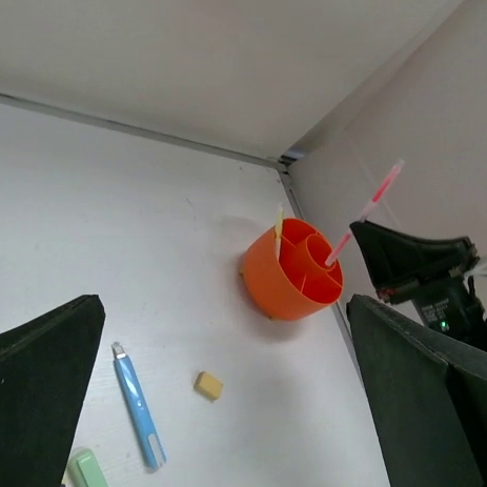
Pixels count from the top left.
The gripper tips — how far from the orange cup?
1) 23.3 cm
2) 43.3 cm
2)
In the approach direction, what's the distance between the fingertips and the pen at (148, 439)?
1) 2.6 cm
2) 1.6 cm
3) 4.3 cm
3)
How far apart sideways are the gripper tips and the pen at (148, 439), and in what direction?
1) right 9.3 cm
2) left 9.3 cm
2)
